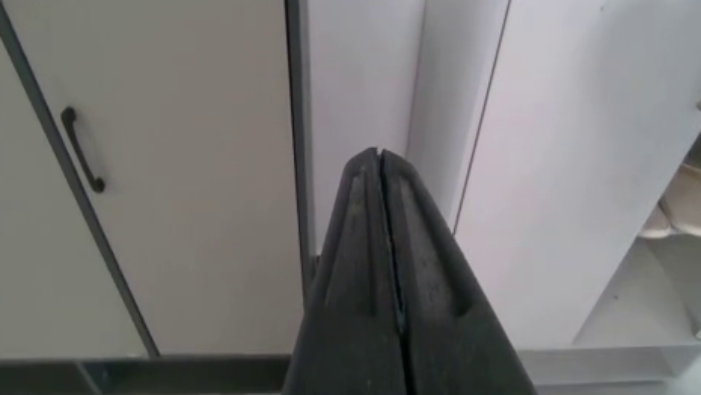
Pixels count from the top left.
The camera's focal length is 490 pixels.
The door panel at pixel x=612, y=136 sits 52.0 cm from the camera.
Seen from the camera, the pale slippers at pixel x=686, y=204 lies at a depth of 74.3 cm.
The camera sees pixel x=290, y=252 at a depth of 62.1 cm.
